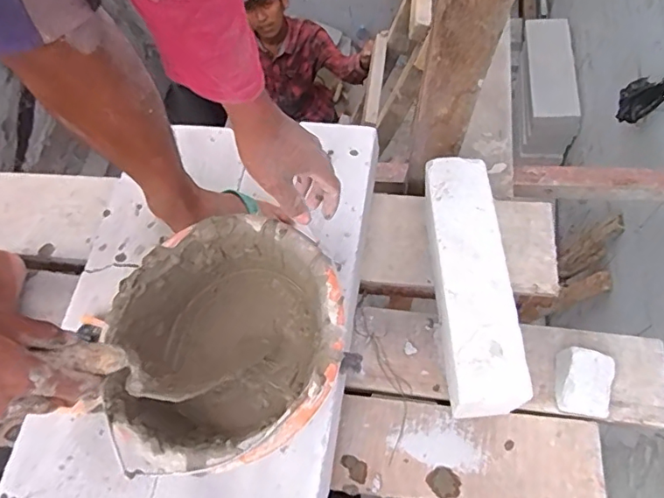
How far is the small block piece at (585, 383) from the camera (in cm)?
68.8
